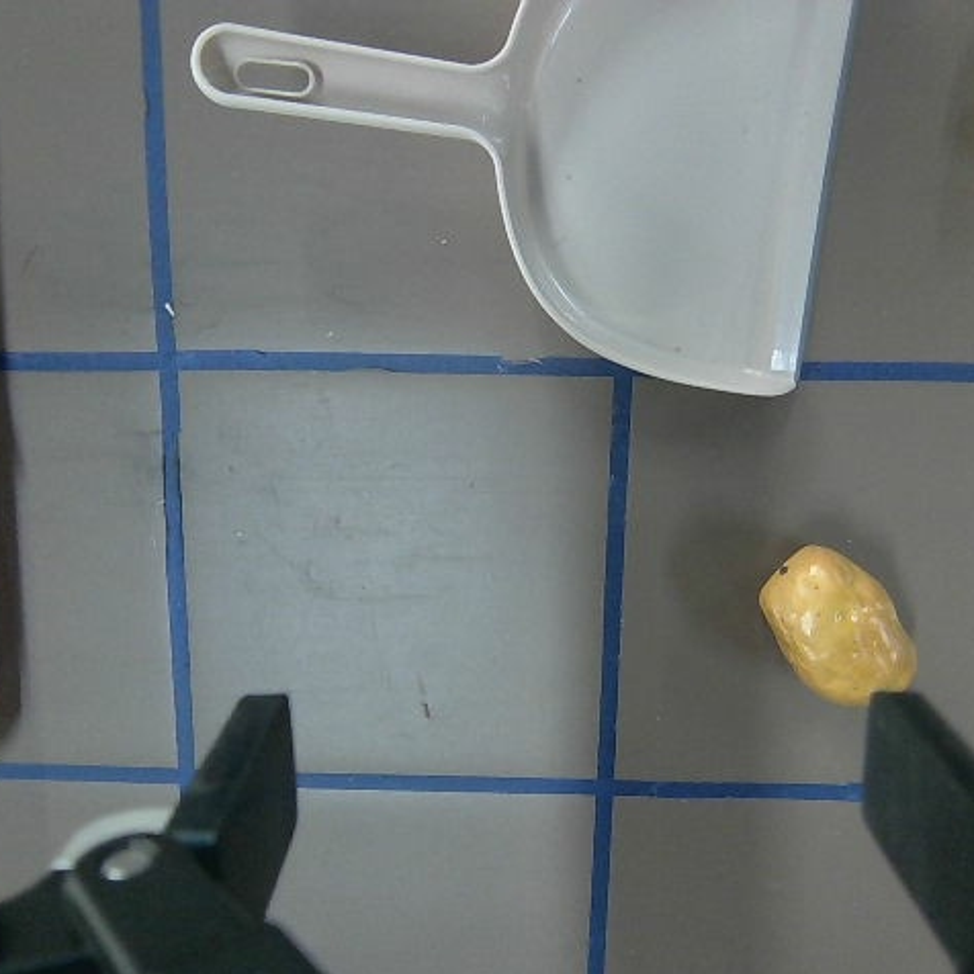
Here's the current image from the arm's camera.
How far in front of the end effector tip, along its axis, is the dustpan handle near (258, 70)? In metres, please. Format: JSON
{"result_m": 0.288}

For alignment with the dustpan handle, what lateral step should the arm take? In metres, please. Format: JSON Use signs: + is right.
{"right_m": -0.126}

